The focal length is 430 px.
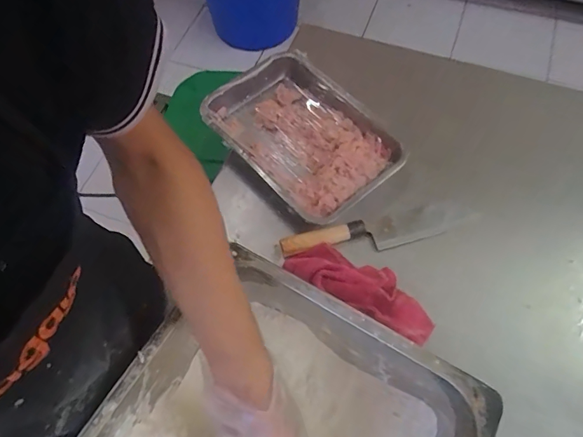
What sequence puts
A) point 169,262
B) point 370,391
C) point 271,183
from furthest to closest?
point 271,183
point 370,391
point 169,262

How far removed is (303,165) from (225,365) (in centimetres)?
37.1

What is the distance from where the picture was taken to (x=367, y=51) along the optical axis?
0.822 m

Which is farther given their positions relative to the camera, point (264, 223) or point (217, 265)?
point (264, 223)

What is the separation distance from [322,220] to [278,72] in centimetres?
30.8

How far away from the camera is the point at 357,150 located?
689 millimetres

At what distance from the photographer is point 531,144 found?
0.830 metres

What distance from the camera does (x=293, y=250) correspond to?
62.8cm

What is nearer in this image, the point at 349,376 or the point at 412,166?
the point at 349,376

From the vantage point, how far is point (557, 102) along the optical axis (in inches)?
31.17

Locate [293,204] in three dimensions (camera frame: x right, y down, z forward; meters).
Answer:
(0.002, -0.021, 0.636)

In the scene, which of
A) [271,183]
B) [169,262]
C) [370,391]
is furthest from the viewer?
[271,183]

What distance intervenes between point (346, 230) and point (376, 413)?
0.246 metres

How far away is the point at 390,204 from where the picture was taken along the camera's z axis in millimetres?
695

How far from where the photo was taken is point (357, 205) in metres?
0.691

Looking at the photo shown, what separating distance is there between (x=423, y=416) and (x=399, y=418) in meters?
0.028

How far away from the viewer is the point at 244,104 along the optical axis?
739 millimetres

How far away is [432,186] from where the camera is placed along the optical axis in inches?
34.52

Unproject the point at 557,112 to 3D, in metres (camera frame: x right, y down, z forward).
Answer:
(0.478, -0.190, 0.796)

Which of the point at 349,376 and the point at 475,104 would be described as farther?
the point at 475,104

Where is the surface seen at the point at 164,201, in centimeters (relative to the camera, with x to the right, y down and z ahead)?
(-11.4, -1.6, 38.0)

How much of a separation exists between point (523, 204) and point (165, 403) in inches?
28.92

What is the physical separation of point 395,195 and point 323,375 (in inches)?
12.13
